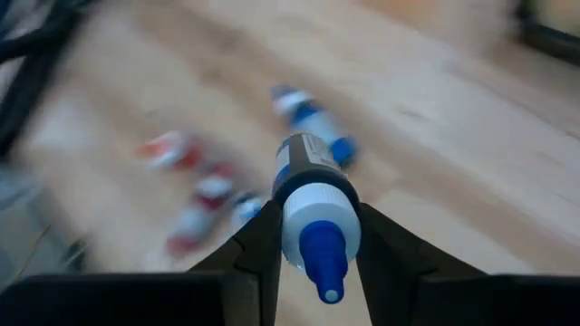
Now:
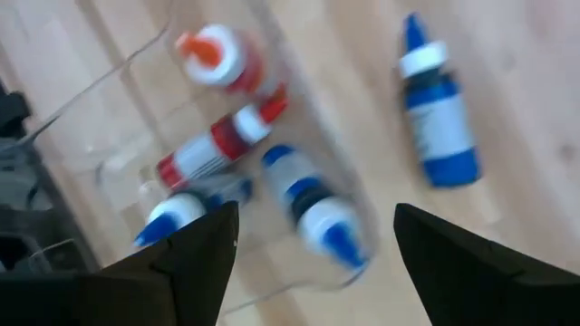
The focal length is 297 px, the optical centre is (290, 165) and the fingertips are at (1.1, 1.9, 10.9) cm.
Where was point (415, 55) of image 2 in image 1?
[282, 99]
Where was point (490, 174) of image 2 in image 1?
[370, 148]
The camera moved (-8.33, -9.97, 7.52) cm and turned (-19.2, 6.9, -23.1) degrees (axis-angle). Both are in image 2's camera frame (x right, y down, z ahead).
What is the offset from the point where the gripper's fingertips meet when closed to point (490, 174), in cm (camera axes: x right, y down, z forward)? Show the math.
Same point in image 1: (370, 148)
Lens distortion: small
Without the rotation = (370, 148) rotated by (19.2, -6.9, 23.1) degrees = (358, 75)
Parallax in x = 358 − 490 = -132 px
Pixels from centre = 358 − 290 = 68 px
Depth = (focal length × move right − pixels from centre × move ahead) ÷ parallax = (297 × (-8.33) − 68 × 7.52) ÷ (-132) = (-2474.01 − 511.36) ÷ (-132) = -2985.37 ÷ (-132) = 22.6 cm
Right of the camera ≈ 15.4 cm
Down from the camera ≈ 0.7 cm
Offset = (right, down, depth) − fingertips = (15.4, 0.7, 22.6) − (1.1, 1.9, 10.9) = (14.3, -1.2, 11.7) cm
Between the fingers? no
